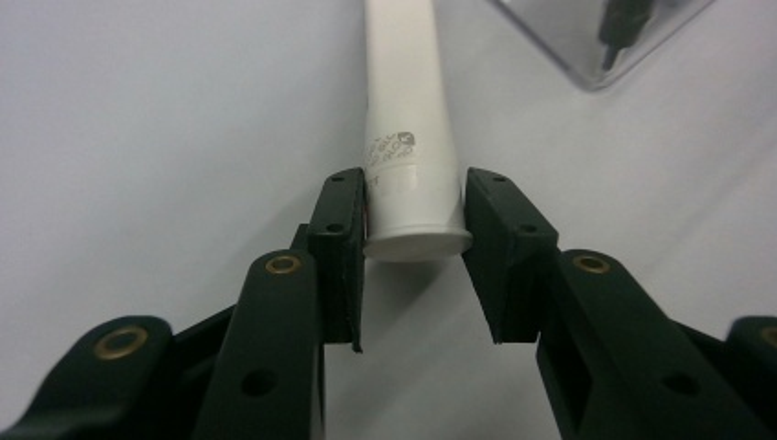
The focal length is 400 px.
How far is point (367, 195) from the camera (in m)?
0.102
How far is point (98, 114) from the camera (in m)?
0.130
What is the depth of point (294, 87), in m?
0.131
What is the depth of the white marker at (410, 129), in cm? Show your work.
True size ~ 2.1 cm
Endpoints: (366, 131), (450, 129)
Size in the image = sqrt((450 - 366)**2 + (131 - 129)**2) = 84 px
Distance from the camera = focal length * true size / size in the image = 400 * 2.1 / 84 = 10.0 cm
